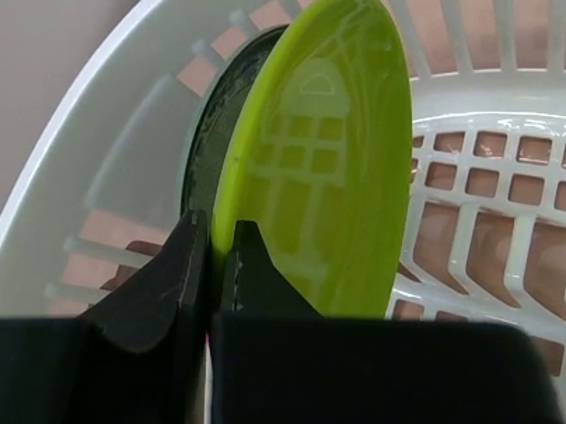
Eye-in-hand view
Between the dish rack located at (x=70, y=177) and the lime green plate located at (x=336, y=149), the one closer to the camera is the lime green plate.
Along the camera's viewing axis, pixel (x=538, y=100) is 11.6 inches out.
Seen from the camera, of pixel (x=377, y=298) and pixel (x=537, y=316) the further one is pixel (x=537, y=316).
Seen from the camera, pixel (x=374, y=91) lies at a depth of 8.1 inches.
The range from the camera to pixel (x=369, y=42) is 7.4 inches.
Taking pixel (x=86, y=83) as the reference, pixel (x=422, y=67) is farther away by 2.9 inches.
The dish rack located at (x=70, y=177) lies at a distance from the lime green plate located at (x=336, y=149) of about 4.7 inches.
